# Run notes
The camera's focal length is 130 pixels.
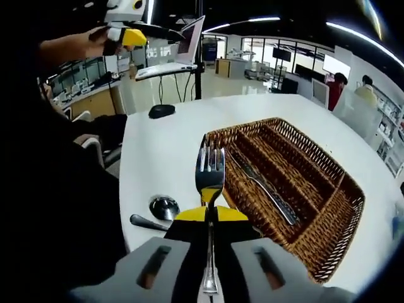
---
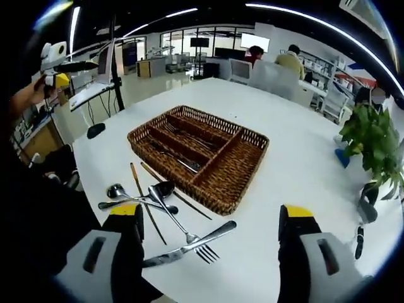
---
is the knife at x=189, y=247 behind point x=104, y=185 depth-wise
no
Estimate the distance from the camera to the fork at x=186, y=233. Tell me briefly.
About 214 millimeters from the camera.
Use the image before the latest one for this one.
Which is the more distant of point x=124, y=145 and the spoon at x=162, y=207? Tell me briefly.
point x=124, y=145
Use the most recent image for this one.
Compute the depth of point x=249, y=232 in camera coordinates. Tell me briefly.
Around 218 millimeters.
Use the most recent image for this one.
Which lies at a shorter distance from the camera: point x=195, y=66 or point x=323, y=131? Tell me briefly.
Point x=323, y=131, I think.
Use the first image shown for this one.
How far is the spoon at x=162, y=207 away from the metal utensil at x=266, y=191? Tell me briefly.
Approximately 185 millimeters.
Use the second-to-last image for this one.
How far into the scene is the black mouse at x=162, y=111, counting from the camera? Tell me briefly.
Close to 442 millimeters.
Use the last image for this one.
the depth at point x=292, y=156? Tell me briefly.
Around 391 millimeters.
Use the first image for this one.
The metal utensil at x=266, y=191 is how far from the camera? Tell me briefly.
I'd estimate 220 millimeters.
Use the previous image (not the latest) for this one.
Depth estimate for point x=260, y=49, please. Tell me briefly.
Roughly 4469 millimeters from the viewpoint.
